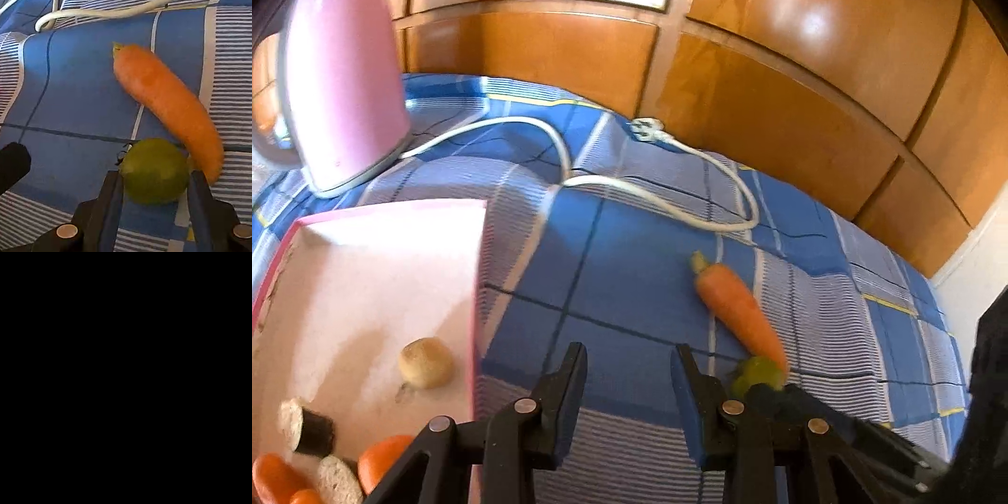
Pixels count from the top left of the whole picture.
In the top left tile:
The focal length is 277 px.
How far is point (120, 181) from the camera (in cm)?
11.4
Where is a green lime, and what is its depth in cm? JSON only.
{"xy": [156, 171], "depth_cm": 12.0}
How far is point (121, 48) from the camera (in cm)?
17.6
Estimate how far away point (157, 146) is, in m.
0.13
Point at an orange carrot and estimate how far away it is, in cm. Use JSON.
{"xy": [170, 102], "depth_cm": 14.5}
